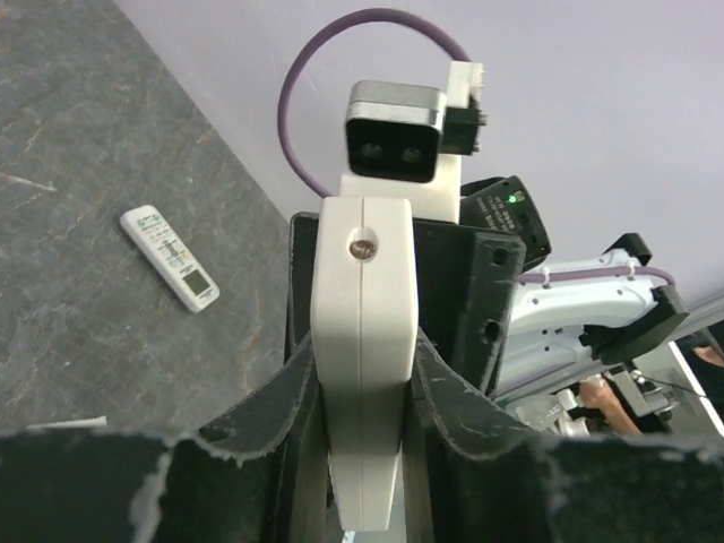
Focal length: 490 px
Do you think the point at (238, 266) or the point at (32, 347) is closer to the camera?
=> The point at (32, 347).
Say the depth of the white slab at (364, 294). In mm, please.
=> 96 mm.
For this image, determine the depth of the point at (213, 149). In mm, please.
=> 764 mm.
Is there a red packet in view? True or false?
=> False.
